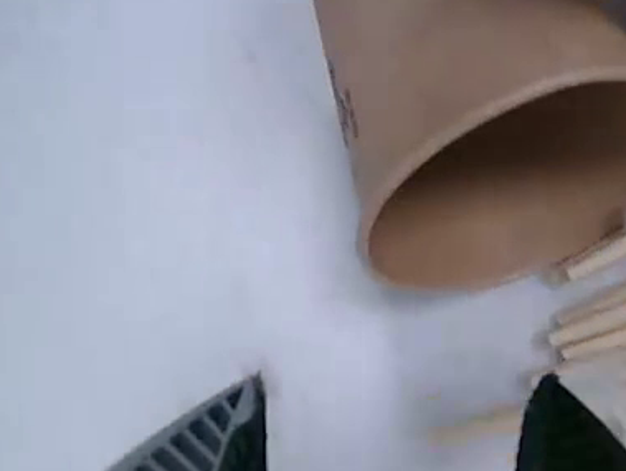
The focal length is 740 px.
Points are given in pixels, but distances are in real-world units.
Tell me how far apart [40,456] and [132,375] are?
5.9 cm

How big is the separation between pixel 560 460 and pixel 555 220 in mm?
94

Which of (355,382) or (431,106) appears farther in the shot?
(355,382)

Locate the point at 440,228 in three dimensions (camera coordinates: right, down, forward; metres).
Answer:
(0.033, -0.002, 0.195)

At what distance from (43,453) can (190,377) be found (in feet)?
0.267

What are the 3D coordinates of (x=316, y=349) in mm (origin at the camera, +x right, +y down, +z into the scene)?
(1, 35, 227)

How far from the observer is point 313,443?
0.727 feet

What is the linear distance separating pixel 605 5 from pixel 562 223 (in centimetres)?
5.8

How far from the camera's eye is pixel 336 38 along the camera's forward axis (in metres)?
0.174

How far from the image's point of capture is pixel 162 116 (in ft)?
0.926

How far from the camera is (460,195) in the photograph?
20.2 centimetres

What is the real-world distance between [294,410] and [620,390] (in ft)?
0.315

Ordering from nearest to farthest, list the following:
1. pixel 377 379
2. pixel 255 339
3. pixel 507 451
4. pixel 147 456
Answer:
pixel 147 456 < pixel 507 451 < pixel 377 379 < pixel 255 339

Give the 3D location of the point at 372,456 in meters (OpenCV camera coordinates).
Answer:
(0.017, 0.063, 0.210)

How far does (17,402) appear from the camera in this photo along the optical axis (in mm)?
303

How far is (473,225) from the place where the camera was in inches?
7.76

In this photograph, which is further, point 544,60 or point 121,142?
point 121,142

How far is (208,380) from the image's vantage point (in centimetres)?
24.8

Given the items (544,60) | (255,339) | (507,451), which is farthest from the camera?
(255,339)

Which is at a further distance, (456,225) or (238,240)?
(238,240)

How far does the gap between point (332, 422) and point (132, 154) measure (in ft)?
0.438

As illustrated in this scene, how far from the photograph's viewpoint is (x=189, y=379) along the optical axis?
9.98 inches

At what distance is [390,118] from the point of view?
148mm
